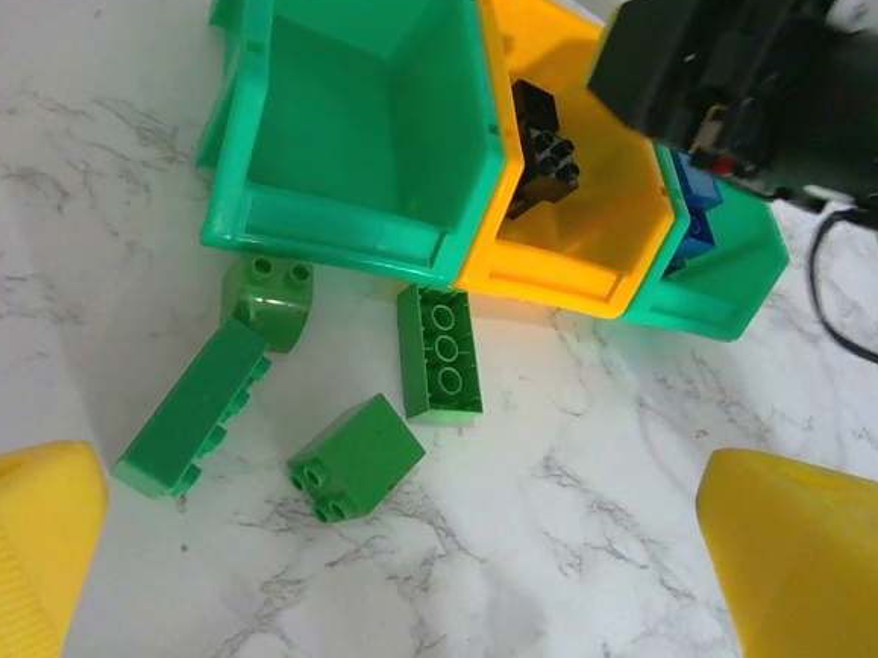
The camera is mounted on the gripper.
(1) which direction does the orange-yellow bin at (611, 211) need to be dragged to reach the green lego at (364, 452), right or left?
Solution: Left.
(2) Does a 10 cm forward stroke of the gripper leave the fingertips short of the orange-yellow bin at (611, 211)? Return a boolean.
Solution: True
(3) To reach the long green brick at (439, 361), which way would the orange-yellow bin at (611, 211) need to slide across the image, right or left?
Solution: Left.
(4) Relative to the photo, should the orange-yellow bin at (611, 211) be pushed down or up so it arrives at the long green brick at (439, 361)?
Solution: Down.
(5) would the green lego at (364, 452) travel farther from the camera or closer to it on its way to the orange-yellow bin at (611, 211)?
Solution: Farther.
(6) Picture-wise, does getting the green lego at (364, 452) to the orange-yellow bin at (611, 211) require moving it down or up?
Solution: Up.
